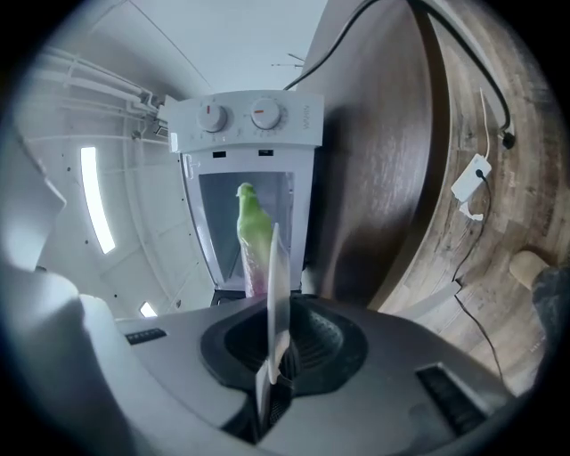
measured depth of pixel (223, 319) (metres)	0.060
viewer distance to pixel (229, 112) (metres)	0.144
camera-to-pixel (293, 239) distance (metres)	0.279
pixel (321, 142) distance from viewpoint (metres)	0.173
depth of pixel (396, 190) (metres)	0.078
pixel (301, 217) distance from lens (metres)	0.259
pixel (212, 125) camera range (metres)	0.141
